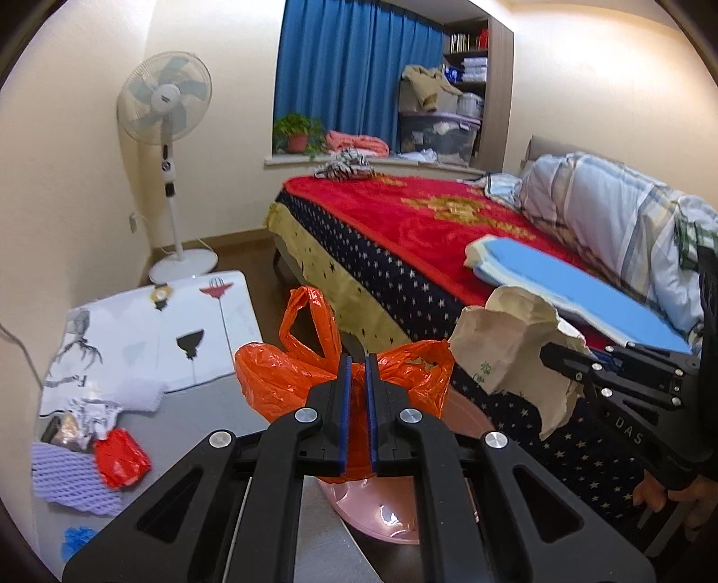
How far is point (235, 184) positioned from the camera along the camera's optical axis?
1368 millimetres

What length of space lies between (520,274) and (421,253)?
177mm

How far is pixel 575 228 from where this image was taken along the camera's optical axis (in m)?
0.528

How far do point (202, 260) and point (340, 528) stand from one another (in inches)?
54.38

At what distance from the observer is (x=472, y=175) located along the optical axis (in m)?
2.191

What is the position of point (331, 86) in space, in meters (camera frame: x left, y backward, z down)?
(0.235, -1.824, -1.712)

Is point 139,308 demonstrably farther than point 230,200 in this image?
No

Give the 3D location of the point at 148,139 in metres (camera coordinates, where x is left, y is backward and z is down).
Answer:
(0.934, -0.808, -0.677)

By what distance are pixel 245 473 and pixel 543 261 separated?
1.674 ft

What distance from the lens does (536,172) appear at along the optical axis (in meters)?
0.699

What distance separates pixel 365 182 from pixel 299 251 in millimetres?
362

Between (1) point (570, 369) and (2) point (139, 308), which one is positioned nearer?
(1) point (570, 369)

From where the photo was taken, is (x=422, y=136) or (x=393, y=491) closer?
(x=393, y=491)

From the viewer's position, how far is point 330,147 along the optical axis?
5.701ft

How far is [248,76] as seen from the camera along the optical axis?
1.066 metres

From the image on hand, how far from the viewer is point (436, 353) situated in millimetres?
175

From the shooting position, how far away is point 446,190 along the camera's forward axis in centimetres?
109.1

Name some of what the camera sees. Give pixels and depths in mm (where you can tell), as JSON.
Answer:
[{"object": "folded quilt", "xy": [606, 215]}, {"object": "bed", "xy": [404, 224], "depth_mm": 578}, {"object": "potted plant", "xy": [299, 132], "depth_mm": 1559}, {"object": "standing fan", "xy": [164, 103], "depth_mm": 699}]
